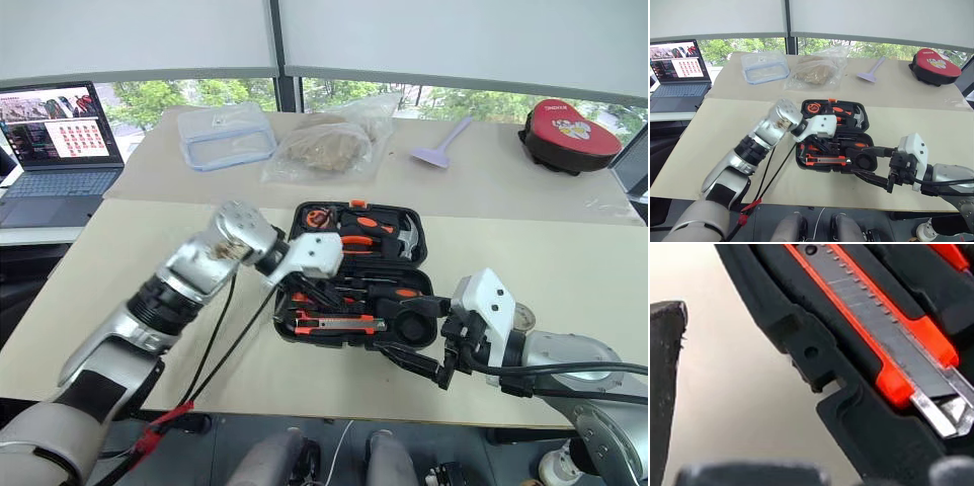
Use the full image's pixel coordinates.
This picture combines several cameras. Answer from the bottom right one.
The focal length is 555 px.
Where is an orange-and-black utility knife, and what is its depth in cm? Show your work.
Pixel: (860, 308)
Opposite edges: (827, 325), (889, 274)
Apparent span = √((889 − 827)² + (325 − 274)²) = 80 px
Actual span ≈ 3.1 cm
Depth = focal length × actual span ÷ apparent span = 555 × 3.1 ÷ 80 = 21.5 cm
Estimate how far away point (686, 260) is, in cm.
25.3
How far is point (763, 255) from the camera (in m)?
0.224
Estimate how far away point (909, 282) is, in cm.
20.8
